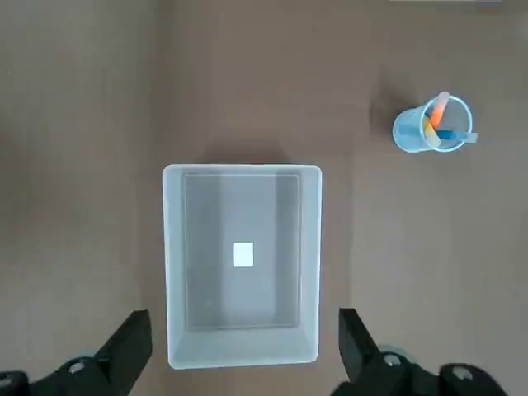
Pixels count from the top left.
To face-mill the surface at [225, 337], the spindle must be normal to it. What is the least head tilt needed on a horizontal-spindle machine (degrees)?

approx. 7°

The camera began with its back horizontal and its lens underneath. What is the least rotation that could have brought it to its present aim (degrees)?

approx. 7°

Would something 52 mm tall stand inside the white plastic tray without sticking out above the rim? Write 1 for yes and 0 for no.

1

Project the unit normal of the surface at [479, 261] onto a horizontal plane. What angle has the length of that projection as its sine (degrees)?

approx. 0°

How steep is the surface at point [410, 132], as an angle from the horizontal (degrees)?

approx. 88°

